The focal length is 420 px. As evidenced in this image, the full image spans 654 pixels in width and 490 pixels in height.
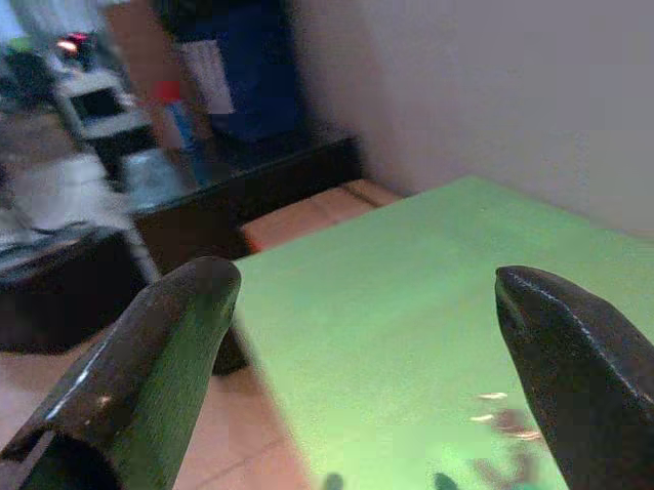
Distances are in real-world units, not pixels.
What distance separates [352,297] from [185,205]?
0.490 meters

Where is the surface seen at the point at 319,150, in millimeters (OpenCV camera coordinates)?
(-15, -202, 897)

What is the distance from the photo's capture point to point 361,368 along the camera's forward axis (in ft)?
1.243

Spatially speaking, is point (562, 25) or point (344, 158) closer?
point (562, 25)

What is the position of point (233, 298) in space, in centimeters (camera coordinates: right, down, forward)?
(-2.2, 1.3, 10.0)

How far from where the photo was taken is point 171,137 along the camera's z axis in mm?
1064

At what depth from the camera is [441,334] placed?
1.303ft

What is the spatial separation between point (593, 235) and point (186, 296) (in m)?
0.534

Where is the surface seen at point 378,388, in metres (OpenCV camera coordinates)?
(0.045, 0.124, 0.357)

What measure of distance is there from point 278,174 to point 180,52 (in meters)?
0.411

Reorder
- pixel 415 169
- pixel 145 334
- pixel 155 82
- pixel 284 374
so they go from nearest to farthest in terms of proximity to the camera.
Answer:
pixel 145 334 < pixel 284 374 < pixel 415 169 < pixel 155 82

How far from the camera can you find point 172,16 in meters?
0.911

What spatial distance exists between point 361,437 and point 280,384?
0.297 ft

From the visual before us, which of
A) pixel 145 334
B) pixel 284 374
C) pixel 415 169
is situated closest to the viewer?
pixel 145 334

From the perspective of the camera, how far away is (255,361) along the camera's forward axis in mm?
408

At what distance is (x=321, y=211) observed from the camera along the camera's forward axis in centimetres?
86.2

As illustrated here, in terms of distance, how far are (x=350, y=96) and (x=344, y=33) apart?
125 mm

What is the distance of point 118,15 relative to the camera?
0.929 metres

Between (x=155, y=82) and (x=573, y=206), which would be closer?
(x=573, y=206)

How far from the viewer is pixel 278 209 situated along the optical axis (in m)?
0.901

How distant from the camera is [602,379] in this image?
2.53 inches
